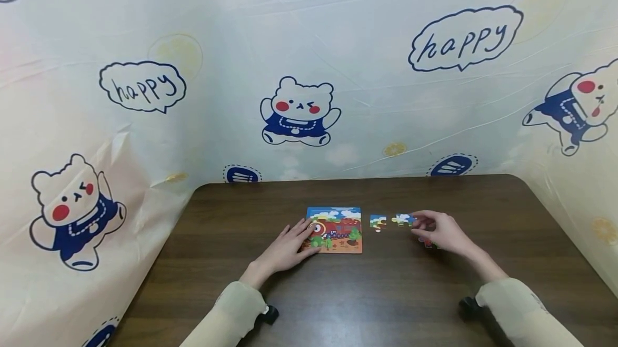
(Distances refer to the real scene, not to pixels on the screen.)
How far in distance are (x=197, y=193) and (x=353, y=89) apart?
62.2 cm

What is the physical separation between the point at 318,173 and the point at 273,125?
0.784 ft

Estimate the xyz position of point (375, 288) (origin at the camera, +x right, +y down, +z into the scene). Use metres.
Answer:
(0.146, 0.278, 0.526)

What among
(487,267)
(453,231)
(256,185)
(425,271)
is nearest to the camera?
(487,267)

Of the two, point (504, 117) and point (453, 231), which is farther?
point (504, 117)

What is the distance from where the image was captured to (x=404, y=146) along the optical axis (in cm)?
64.1

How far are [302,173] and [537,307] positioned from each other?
61.0 centimetres

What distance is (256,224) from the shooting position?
685 mm

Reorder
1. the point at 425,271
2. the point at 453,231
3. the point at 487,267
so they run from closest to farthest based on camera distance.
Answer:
the point at 487,267 < the point at 453,231 < the point at 425,271

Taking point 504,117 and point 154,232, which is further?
point 154,232

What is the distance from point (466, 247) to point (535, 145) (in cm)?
41.2

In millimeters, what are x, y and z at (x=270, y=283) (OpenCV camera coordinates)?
(-88, 278, 570)

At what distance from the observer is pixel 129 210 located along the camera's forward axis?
0.62m

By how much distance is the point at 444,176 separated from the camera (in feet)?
2.50

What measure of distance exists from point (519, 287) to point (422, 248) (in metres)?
0.21

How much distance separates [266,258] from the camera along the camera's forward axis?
0.53 metres

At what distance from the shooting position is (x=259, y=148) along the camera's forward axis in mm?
696

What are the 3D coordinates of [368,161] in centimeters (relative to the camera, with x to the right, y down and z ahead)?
(17.5, -3.7, 70.9)

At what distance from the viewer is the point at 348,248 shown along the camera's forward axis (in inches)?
23.36

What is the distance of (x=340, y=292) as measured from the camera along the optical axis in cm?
53.1

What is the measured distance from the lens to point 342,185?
792 mm

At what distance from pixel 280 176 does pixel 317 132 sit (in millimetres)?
243

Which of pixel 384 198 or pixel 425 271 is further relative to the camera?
pixel 384 198
